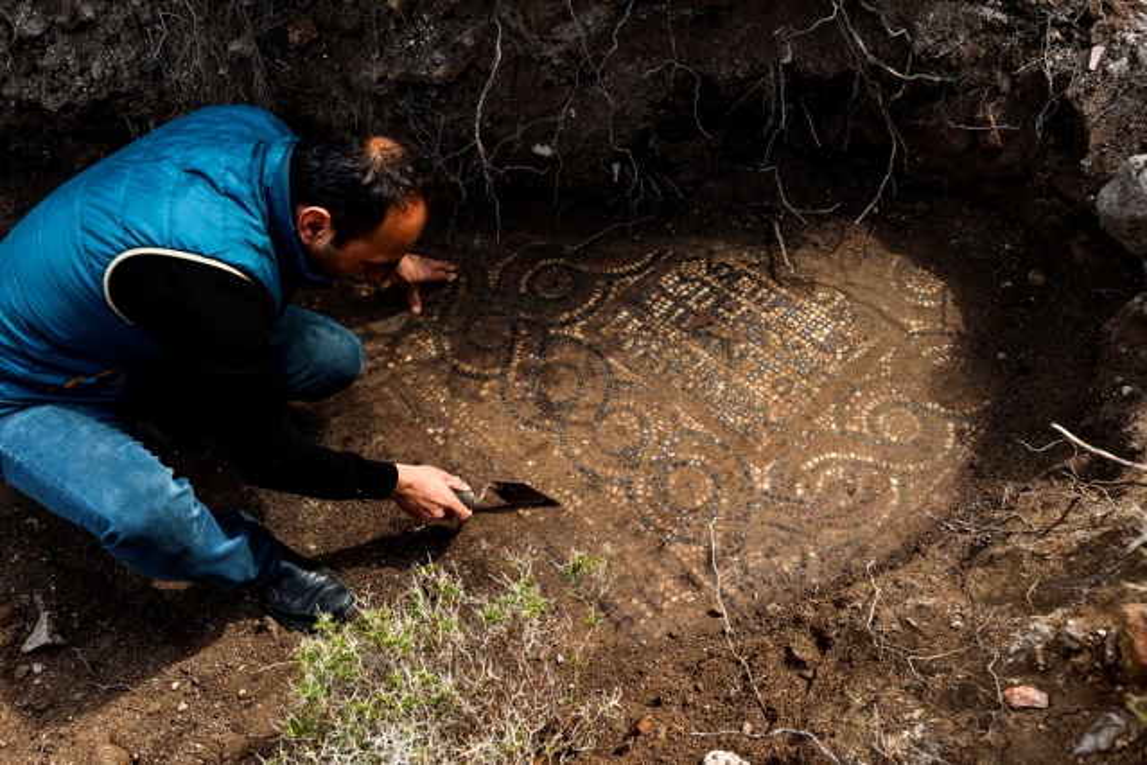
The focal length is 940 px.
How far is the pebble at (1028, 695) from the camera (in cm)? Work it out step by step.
Edges: (1002, 697), (1048, 697)
True size ~ 9.3 cm
Apparent size = 1048 - 1002 = 46 px
Depth = focal length * true size / apparent size = 940 * 9.3 / 46 = 190.0 cm
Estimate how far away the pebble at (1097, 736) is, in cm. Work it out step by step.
Edges: (1115, 712), (1076, 755)
True size ~ 10.6 cm
Apparent size = sqrt((1115 - 1076)**2 + (755 - 712)**2) = 58 px
Depth = focal length * true size / apparent size = 940 * 10.6 / 58 = 171.8 cm
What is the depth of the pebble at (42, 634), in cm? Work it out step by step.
Edges: (22, 653), (60, 634)
True size ~ 10.9 cm
Apparent size = sqrt((60 - 22)**2 + (653 - 634)**2) = 42 px
Depth = focal length * true size / apparent size = 940 * 10.9 / 42 = 244.0 cm
